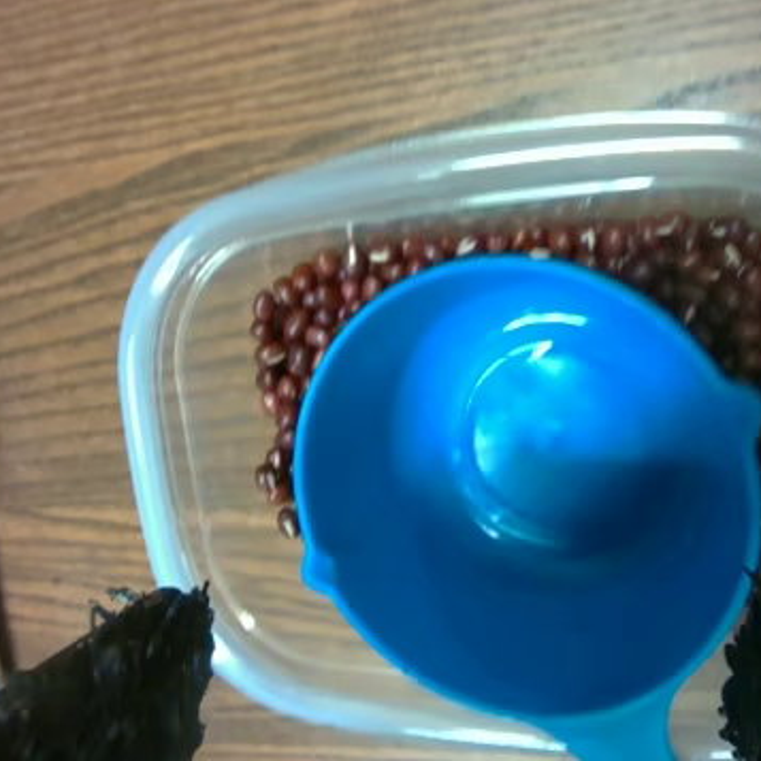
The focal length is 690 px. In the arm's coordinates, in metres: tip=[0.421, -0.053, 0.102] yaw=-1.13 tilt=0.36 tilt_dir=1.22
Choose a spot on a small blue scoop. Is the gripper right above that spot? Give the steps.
Small blue scoop: at (531, 474)
Going straight down, the gripper lands at: (556, 475)
Offset right in the image ≈ -0.006 m
Offset up in the image ≈ -0.001 m
Image right, in the arm's axes = (cos(yaw), sin(yaw)) = (cos(-1.13), sin(-1.13)) = (0.427, -0.904)
Image up, in the arm's axes = (-sin(yaw), cos(yaw)) = (0.904, 0.427)
Move = offset right × image right + offset up × image up = -0.006 × (0.427, -0.904) + (-0.001) × (0.904, 0.427) = (-0.003, 0.005) m
Goal = tip + move = (0.421, -0.053) + (-0.003, 0.005) = (0.418, -0.048) m
Length of the move = √((-0.003)² + 0.005²) = 0.006 m
Lined up (within 0.02 m)? 0.006 < 0.02, so yes
